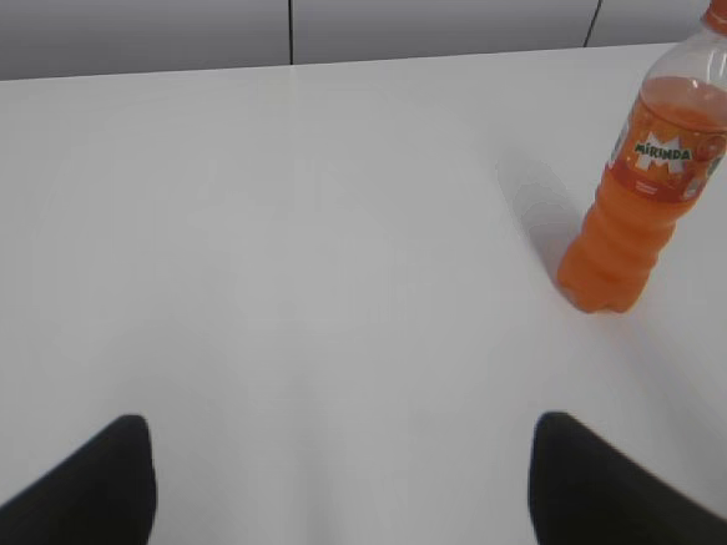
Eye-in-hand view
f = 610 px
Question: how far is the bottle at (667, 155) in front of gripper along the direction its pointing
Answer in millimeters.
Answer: approximately 229 mm

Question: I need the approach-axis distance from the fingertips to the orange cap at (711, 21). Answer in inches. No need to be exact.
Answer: approximately 8 in

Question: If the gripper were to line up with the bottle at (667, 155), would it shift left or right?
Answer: right

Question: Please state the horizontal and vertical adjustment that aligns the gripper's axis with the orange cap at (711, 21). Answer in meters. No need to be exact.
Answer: 0.18 m right and 0.08 m up

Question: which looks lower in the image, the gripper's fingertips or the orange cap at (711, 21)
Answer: the gripper's fingertips

